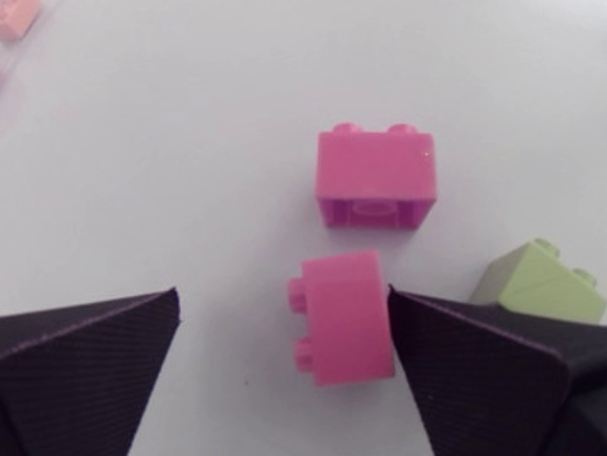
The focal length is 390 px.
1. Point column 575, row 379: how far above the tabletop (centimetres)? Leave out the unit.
7.5
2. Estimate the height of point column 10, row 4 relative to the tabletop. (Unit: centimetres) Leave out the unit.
2.2
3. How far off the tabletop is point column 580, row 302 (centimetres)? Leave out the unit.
3.2
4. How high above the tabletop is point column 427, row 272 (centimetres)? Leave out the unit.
0.0
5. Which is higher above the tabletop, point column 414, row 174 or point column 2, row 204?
point column 414, row 174
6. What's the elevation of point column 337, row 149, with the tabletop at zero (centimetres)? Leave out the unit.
3.1
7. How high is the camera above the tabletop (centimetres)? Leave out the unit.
12.4
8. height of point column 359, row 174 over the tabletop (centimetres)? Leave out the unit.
3.1
